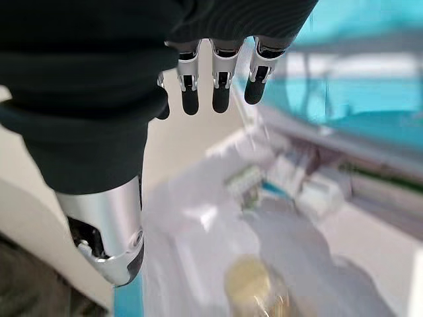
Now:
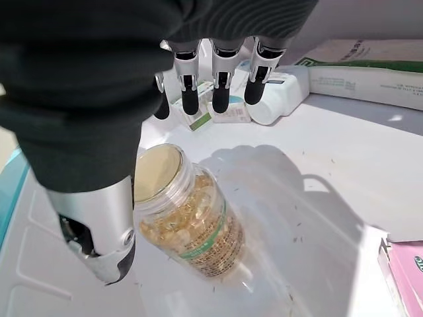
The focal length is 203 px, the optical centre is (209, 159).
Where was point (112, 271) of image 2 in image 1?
on the gripper
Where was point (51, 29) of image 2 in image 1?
on the gripper
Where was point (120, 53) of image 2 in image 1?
on the gripper
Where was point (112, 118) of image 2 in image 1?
on the gripper
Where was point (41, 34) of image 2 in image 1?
on the gripper
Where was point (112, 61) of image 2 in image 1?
on the gripper
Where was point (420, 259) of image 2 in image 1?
out of view
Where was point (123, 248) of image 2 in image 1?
on the gripper
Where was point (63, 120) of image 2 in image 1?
on the gripper
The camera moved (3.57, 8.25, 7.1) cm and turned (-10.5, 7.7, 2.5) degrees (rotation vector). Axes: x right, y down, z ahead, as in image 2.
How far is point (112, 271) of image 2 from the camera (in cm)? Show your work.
Same point in image 1: it moves with the camera, so can't triangulate
Estimated depth ≈ 7.5 cm
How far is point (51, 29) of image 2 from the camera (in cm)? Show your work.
Same point in image 1: it moves with the camera, so can't triangulate
Estimated depth ≈ 3.8 cm
